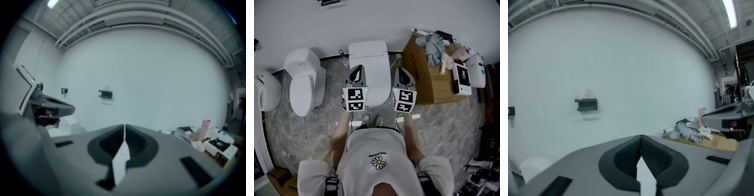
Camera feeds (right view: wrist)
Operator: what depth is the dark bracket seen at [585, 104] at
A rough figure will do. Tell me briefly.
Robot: Maybe 61 cm.
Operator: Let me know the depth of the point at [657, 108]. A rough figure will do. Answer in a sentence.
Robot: It's roughly 85 cm from the lens.
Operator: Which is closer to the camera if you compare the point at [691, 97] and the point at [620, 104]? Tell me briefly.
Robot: Should be the point at [620, 104].
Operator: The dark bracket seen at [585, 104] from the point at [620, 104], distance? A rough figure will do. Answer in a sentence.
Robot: They're about 32 cm apart.
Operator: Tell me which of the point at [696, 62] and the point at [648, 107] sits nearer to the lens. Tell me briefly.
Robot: The point at [648, 107], by the look of it.
